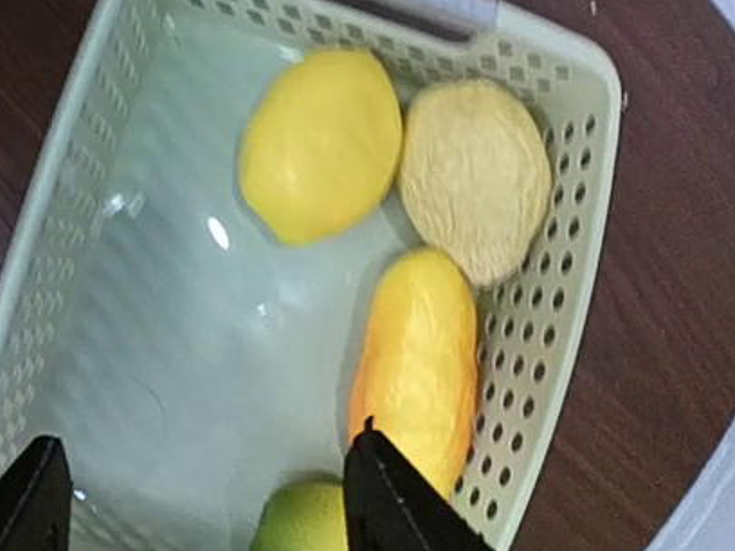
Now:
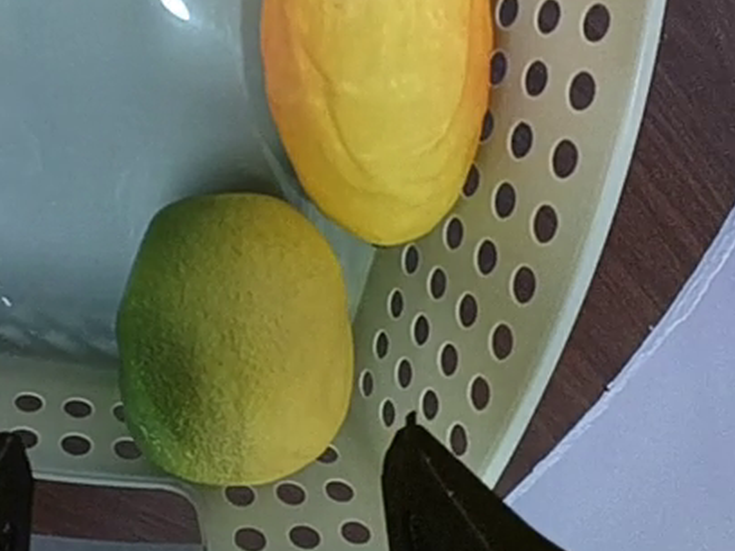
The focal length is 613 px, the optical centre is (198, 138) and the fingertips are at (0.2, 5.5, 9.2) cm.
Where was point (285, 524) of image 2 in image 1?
out of view
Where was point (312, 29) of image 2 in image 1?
[378, 407]
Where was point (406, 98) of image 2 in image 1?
[421, 444]
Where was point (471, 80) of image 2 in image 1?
[457, 435]
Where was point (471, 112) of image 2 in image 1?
[457, 450]
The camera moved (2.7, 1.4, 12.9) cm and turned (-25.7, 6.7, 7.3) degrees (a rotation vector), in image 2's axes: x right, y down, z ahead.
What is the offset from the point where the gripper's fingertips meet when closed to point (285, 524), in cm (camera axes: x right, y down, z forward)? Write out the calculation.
In image 1: out of view, so can't triangulate
Depth: about 13.6 cm
Right of the camera: about 2.3 cm
Down from the camera: about 10.0 cm
From the fingertips = (right, down, depth) - fingertips = (2.3, 10.0, 13.6) - (0.2, 5.5, 9.2) = (2.1, 4.5, 4.4) cm
Between the fingers? no
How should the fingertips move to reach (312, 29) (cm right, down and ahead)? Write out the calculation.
In image 1: (378, 407)
Lens distortion: too large to triangulate
Depth: about 12.3 cm
Right of the camera = (x - centre x) * depth / focal length = (312 - 198) * 12.3 / 613 = 2.3 cm
Down from the camera = (y - centre y) * depth / focal length = (29 - 138) * 12.3 / 613 = -2.2 cm
From the fingertips = (right, down, depth) - fingertips = (2.3, -2.2, 12.3) - (0.2, 5.5, 9.2) = (2.1, -7.7, 3.1) cm
Between the fingers? no
